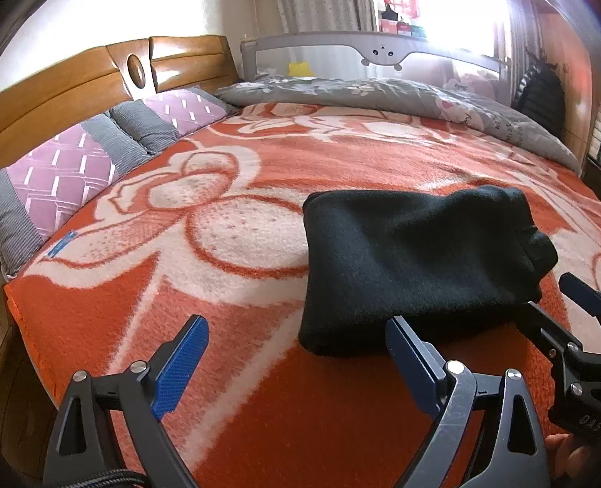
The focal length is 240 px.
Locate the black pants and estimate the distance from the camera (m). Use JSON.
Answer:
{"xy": [413, 262], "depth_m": 0.153}

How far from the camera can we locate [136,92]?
27.34 inches

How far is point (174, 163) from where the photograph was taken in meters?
0.56

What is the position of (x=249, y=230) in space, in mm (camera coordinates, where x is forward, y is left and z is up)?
(300, 66, 17)

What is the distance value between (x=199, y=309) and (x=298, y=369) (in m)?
0.11

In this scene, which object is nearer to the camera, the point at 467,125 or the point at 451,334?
the point at 451,334

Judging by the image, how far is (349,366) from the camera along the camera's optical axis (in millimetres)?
155

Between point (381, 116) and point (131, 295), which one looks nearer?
point (131, 295)

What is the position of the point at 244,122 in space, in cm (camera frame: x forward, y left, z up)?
(84.8, 22.2, 49.3)

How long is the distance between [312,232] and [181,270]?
6.45 inches

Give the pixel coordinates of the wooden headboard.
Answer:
(85, 89)

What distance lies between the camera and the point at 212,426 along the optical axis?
11.9 cm

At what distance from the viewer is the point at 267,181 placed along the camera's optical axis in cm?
39.8

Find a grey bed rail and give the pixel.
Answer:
(382, 50)

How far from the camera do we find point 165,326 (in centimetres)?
18.7

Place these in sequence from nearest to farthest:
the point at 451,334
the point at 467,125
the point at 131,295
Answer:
the point at 451,334
the point at 131,295
the point at 467,125

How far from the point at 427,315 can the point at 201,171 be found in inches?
19.93

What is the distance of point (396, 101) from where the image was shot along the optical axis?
768mm

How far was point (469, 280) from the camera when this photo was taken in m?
0.13

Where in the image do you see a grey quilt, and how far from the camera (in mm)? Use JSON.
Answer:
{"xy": [397, 97], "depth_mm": 761}

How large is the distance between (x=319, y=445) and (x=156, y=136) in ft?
3.11
